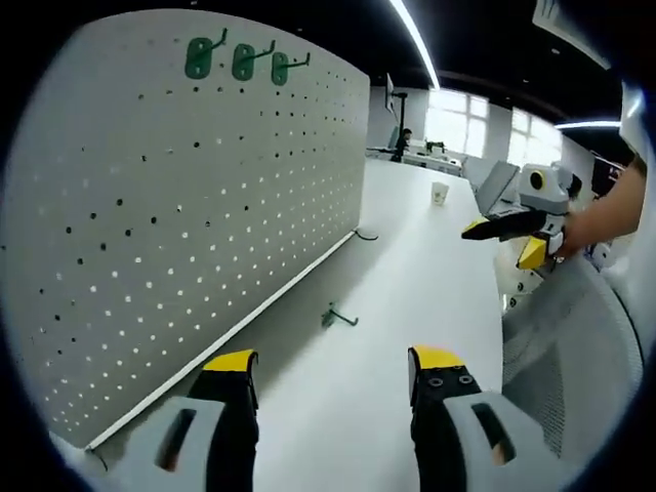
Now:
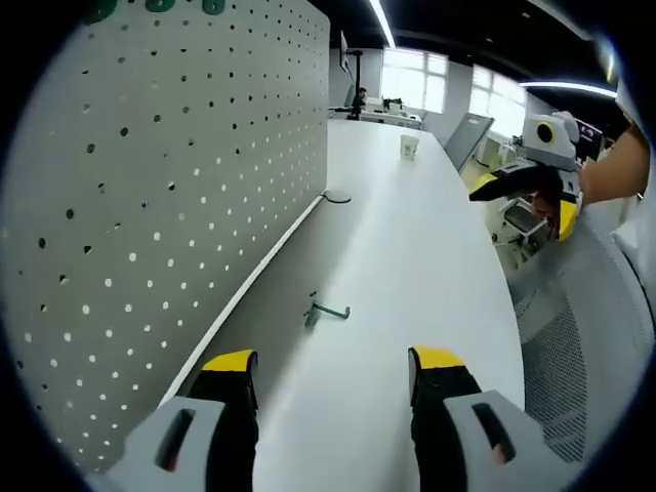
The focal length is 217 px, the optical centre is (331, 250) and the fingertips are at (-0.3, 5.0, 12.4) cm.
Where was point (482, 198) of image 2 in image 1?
[473, 240]
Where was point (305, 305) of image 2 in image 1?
[324, 312]
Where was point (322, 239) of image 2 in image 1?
[347, 267]
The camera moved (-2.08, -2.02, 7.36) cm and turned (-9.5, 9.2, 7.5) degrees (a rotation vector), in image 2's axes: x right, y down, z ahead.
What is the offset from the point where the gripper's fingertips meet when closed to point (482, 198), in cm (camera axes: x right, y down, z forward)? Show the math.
Same point in image 1: (473, 240)
Lens distortion: too large to triangulate
Estimated depth ≈ 18.3 cm
Right of the camera ≈ 15.8 cm
Down from the camera ≈ -5.5 cm
Offset = (right, down, depth) - fingertips = (15.8, -5.5, 18.3) - (-0.3, 5.0, 12.4) = (16.1, -10.5, 5.9) cm
Between the fingers? no
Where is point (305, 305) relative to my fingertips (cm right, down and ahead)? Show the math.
Same point in image 1: (324, 312)
Lens distortion: small
With the camera's turn undone = (324, 312) rotated by (9.5, -9.2, -7.5) degrees = (295, 278)
Parallax in y = 278 - 305 = -27 px
Pixels from centre = 278 - 250 = 28 px
Depth = (focal length · move down - pixels from centre · move ahead) / parallax = (217 · (-2.02) - 28 · 7.36) / (-27) = (-438.34 - 206.08) / (-27) = -644.42 / (-27) = 23.9 cm
Right of the camera ≈ -3.0 cm
Down from the camera ≈ 6.2 cm
Offset = (right, down, depth) - fingertips = (-3.0, 6.2, 23.9) - (-0.3, 5.0, 12.4) = (-2.7, 1.2, 11.5) cm
Between the fingers? no
